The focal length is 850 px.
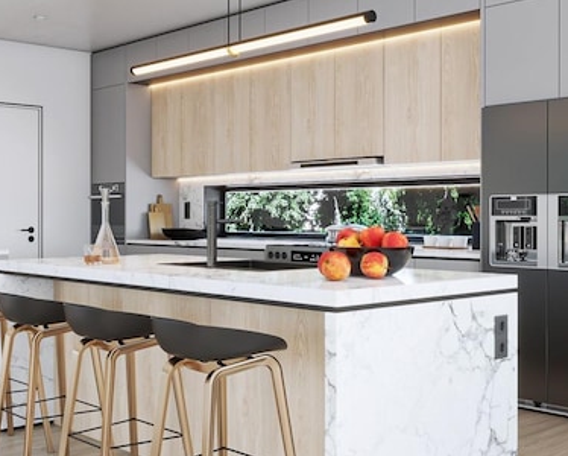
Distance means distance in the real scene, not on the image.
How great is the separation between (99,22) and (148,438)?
14.1ft

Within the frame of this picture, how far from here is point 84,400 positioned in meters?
4.32

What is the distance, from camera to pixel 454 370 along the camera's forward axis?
311 centimetres

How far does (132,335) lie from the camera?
3106 millimetres

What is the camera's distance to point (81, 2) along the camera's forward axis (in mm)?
6489

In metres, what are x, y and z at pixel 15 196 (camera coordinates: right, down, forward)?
(-2.53, -0.29, 7.96)

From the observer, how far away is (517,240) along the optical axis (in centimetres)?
496

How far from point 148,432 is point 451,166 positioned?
2860 mm

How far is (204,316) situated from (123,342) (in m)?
0.35

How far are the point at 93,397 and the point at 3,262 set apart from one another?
874mm

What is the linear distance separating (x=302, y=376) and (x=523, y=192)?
93.7 inches

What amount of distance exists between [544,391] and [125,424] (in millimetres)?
2378

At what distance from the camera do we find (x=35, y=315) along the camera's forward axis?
3.59 m

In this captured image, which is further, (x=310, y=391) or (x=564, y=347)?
(x=564, y=347)

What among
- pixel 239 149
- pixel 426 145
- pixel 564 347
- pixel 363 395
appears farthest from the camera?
pixel 239 149

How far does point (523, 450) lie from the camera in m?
4.14

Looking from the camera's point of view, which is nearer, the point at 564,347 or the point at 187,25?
the point at 564,347

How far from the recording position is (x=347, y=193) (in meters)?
6.86

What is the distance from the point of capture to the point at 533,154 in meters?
4.88

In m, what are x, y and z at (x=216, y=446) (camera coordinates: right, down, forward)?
(-0.28, 0.89, 3.46)

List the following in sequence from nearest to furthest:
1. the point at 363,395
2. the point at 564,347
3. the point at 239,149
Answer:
the point at 363,395 < the point at 564,347 < the point at 239,149

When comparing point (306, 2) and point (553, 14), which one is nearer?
point (553, 14)

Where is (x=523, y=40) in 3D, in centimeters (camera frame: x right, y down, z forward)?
(140, -110, 495)
